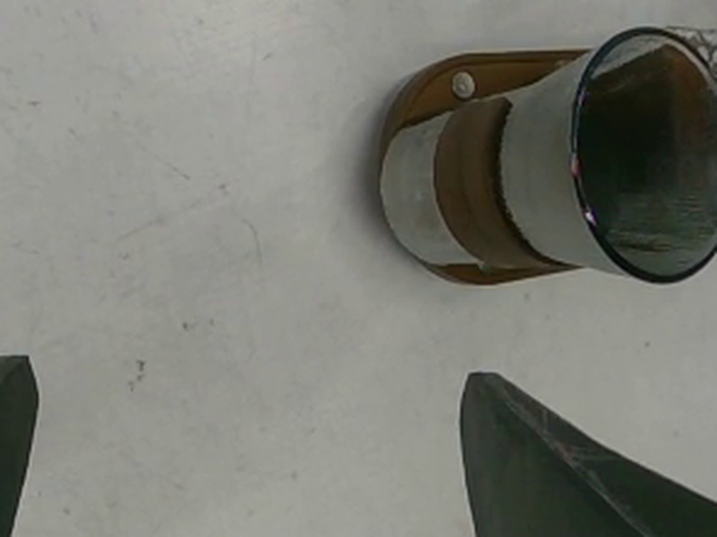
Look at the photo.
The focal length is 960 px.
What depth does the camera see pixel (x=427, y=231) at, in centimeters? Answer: about 37.0 cm
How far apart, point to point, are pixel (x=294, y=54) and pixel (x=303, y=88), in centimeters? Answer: about 1.5 cm
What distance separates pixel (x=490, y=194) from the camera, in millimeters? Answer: about 331 mm
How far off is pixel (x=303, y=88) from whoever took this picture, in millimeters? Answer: about 399 mm
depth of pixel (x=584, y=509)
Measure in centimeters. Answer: about 9.4 cm
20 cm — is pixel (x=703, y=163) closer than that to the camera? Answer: nope
